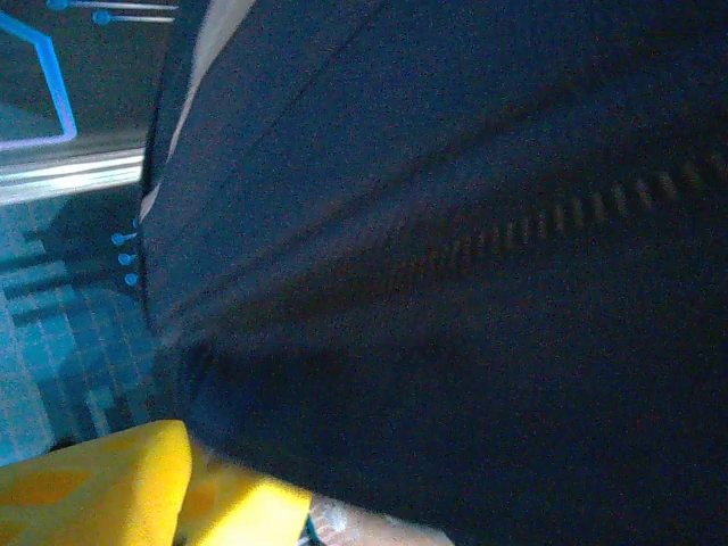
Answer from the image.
The point at column 149, row 23 farther than the point at column 90, row 446 by? Report lengths in centimeters.
The extra depth of the point at column 149, row 23 over the point at column 90, row 446 is 44.1cm.
Find the distance between the point at column 82, row 502 and the point at column 117, row 413. Report lengths in centimeters.
Straight-line distance, the point at column 82, row 502 to the point at column 117, row 413: 75.2cm.
Give me the depth of the point at column 117, row 413. Report lengths in centimeters.
From the lens, the point at column 117, row 413 is about 69.9cm away.
How far does the point at column 54, row 423 lie from the point of view of this shot? Report lengths in centimeters.
Along the camera's viewing axis, the point at column 54, row 423 is 66.2cm out.
